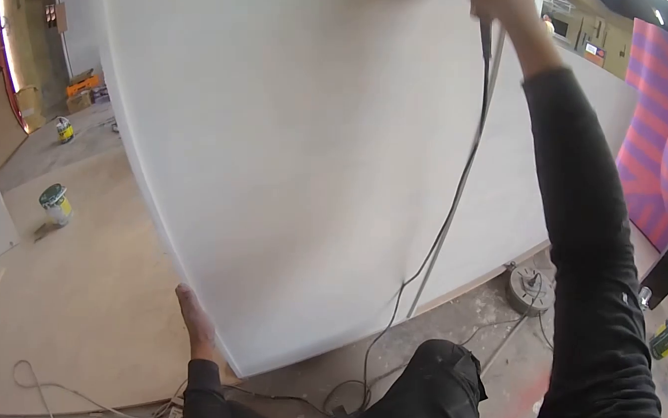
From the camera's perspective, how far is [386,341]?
92.1cm

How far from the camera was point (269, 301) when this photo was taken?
0.615m

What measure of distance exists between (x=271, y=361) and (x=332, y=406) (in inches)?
8.62

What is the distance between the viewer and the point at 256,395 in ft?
2.482

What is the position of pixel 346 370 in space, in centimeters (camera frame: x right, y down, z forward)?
(4.2, 48.9, 84.5)

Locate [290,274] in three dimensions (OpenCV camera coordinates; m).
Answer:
(-0.086, 0.132, 0.602)

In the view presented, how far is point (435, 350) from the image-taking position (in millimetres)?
646

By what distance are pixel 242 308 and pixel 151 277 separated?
618 mm

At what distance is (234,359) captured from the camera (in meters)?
0.680

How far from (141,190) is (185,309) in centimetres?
24.7

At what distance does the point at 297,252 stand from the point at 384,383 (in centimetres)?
54.3

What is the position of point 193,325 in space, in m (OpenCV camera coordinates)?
(-0.239, 0.194, 0.455)

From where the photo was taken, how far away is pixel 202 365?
438mm

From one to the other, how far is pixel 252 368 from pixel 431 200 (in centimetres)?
63.8

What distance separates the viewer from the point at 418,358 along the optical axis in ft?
2.085

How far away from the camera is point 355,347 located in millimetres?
920

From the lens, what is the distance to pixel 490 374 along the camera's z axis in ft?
2.643
